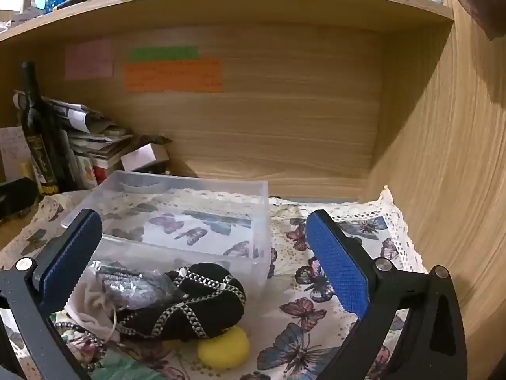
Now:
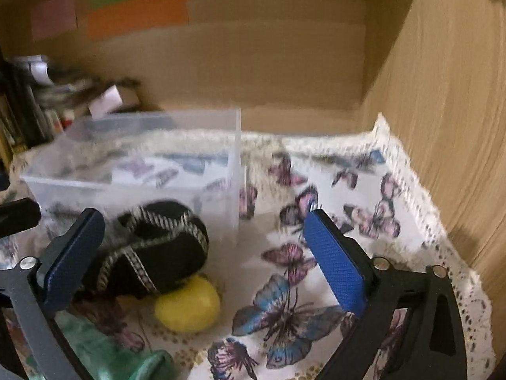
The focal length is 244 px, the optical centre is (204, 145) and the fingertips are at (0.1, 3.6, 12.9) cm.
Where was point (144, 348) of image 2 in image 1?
out of view
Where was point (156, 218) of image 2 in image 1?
[200, 279]
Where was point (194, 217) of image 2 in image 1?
[234, 279]
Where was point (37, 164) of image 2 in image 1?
[71, 210]
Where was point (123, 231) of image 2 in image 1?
[172, 287]
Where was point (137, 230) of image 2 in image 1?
[182, 286]
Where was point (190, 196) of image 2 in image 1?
[219, 255]
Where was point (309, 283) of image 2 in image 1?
[318, 330]
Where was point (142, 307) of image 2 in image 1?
[183, 348]
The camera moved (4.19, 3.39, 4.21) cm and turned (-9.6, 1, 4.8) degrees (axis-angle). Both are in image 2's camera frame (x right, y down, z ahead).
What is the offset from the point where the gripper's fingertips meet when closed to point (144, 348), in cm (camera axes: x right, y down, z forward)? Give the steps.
In image 1: out of view, so can't triangulate
Depth ~ 13.5 cm
Right of the camera ~ -4.6 cm
Down from the camera ~ 15.6 cm
From the fingertips = (right, down, depth) - fingertips = (-4.6, 15.6, 13.5) - (0.1, 3.6, 12.9) = (-4.7, 12.0, 0.6) cm
Between the fingers? no
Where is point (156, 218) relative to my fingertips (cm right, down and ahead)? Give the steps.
In image 1: (200, 279)
Lens distortion: too large to triangulate
Depth ~ 19.2 cm
Right of the camera ~ -4.0 cm
Down from the camera ~ 6.0 cm
From the fingertips = (right, down, depth) - fingertips = (-4.0, 6.0, 19.2) - (0.1, 3.6, 12.9) = (-4.1, 2.4, 6.3) cm
Between the fingers? no
